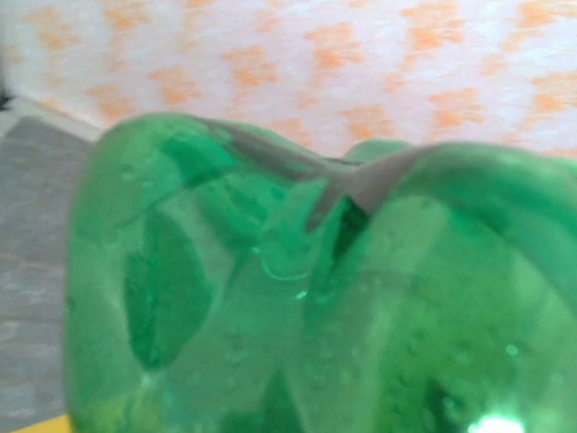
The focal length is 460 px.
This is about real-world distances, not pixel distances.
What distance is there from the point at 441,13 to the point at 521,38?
0.077m

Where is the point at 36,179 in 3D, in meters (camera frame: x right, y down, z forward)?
(-0.280, -0.041, 0.507)

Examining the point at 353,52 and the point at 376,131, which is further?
the point at 376,131

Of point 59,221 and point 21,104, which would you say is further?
point 21,104

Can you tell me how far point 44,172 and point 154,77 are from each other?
16.4 centimetres

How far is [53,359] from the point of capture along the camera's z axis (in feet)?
1.334

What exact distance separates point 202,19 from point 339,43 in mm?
140

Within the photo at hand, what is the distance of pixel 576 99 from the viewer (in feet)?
1.464

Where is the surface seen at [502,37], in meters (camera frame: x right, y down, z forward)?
(0.196, -0.163, 0.418)

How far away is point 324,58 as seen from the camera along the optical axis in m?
0.468

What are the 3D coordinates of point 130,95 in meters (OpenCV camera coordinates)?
(-0.189, -0.145, 0.551)

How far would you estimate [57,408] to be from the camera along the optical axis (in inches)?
15.14

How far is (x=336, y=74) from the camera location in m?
0.480

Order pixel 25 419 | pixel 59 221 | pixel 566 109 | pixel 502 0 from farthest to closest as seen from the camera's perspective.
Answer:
1. pixel 59 221
2. pixel 566 109
3. pixel 502 0
4. pixel 25 419

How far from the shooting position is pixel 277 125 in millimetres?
540

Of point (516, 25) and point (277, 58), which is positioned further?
point (277, 58)

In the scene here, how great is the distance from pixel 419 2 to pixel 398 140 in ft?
0.496

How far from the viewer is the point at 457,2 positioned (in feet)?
1.330

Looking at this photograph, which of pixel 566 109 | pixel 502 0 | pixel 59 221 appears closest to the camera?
pixel 502 0

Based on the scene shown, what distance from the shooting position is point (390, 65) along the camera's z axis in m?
0.459

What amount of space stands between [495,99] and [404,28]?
121 mm

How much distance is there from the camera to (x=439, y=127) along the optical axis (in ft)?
1.640

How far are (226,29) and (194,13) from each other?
1.36 inches
